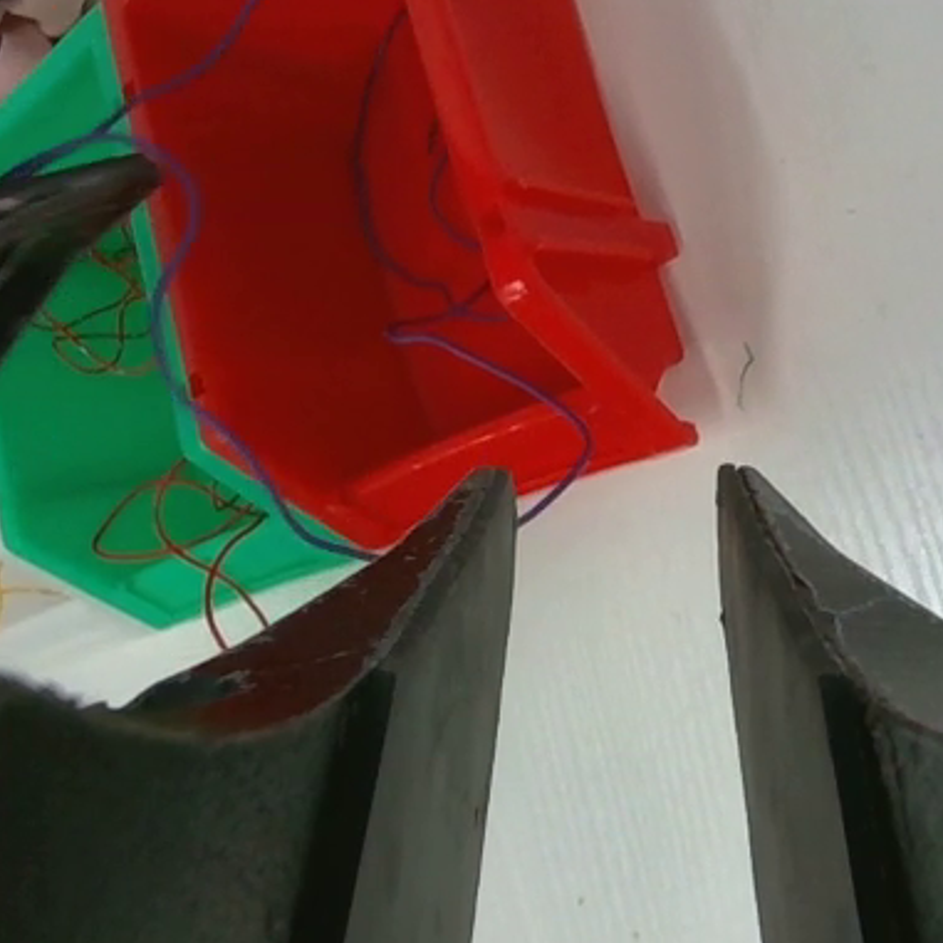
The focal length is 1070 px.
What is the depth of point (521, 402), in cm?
33.0
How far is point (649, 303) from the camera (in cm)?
28.8
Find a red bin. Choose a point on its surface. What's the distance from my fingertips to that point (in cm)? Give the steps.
Where the fingertips would meet: pixel (609, 485), depth ≈ 15.0 cm
Red bin: pixel (337, 112), depth ≈ 36.3 cm
Forward = object depth - fingertip depth = 36.3 - 15.0 = 21.3 cm
Right of the fingertips ≈ -9.5 cm
Down from the fingertips ≈ -10.3 cm
Total distance = sqrt(forward^2 + right^2 + down^2) = sqrt(21.3^2 + (-9.5)^2 + (-10.3)^2) = 25.5 cm
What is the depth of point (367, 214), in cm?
35.9
